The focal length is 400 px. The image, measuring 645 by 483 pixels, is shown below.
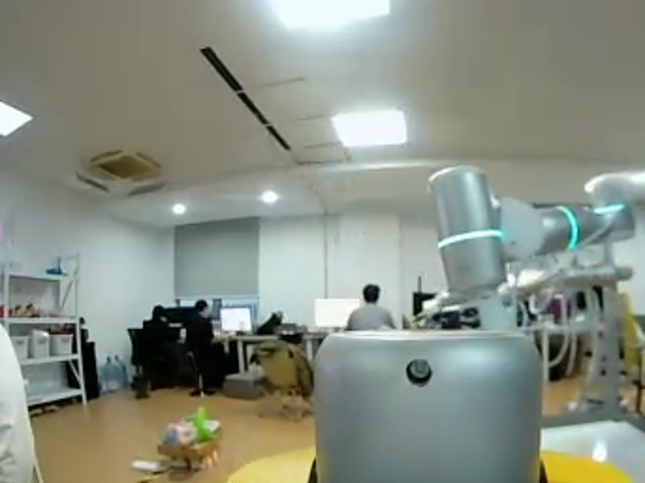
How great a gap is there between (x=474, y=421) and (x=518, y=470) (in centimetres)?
1.5

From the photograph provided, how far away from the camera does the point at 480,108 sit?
2.945 meters

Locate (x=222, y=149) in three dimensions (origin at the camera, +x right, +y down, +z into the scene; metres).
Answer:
(-1.035, -0.918, 3.870)

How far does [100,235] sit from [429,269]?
14.827 feet

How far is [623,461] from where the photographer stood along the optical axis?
0.408m

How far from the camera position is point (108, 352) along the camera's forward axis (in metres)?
4.689

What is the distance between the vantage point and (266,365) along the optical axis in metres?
3.768

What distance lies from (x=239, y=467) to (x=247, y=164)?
3004 mm

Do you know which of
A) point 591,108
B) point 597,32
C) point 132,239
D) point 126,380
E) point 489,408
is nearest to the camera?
point 489,408

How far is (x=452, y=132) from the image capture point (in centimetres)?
343.6

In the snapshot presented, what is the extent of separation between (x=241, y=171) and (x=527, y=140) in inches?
120.55

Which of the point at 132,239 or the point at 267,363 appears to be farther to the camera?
the point at 132,239

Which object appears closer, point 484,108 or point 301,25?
point 301,25

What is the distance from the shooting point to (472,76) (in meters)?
2.524

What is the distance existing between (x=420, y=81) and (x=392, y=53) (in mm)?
412

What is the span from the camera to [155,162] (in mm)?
4013

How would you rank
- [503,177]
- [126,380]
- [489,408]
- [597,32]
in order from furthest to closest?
[126,380], [503,177], [597,32], [489,408]

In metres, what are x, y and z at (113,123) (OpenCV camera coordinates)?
(-1.890, -1.039, 3.050)

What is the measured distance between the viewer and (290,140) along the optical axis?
12.269 ft

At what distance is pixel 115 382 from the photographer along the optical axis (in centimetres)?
467.5

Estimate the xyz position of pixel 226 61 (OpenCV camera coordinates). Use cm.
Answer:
(-70.8, -119.4, 244.4)

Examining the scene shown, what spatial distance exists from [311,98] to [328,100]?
13.8 cm

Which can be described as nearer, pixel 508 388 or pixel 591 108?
pixel 508 388
